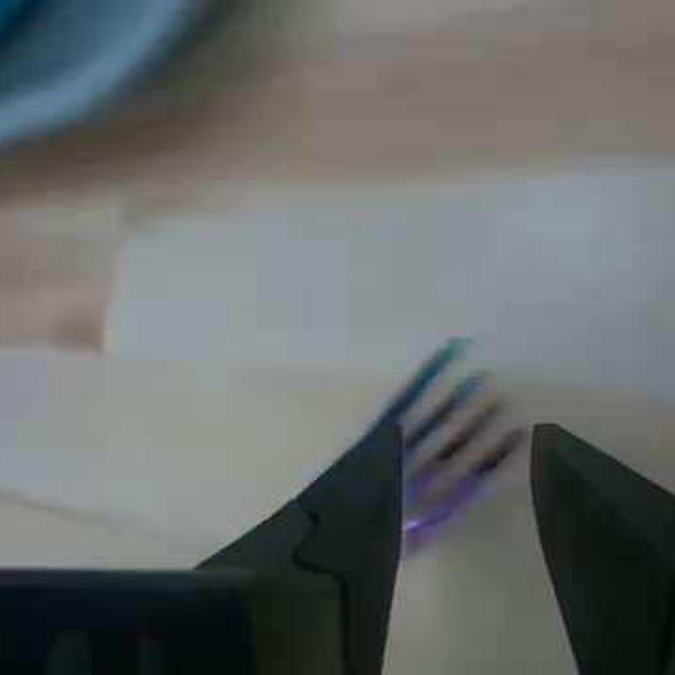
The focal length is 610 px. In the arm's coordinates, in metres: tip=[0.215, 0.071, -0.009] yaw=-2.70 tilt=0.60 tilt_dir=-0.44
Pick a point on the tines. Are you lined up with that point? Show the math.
Tines: pixel (449, 417)
Where the gripper would land, going straight down: (500, 439)
Offset right in the image ≈ -0.012 m
Offset up in the image ≈ 0.005 m
Image right, in the arm's axes = (cos(yaw), sin(yaw)) = (cos(-2.70), sin(-2.70)) = (-0.904, -0.427)
Image up, in the arm's axes = (-sin(yaw), cos(yaw)) = (0.427, -0.904)
Move = offset right * image right + offset up * image up = -0.012 * (-0.904, -0.427) + 0.005 * (0.427, -0.904) = (0.013, 0.001) m
New position = tip + move = (0.215, 0.071) + (0.013, 0.001) = (0.228, 0.072) m
Length of the move = sqrt(0.013^2 + 0.001^2) = 0.013 m
Lined up (within 0.02 m)? 0.013 < 0.02, so yes
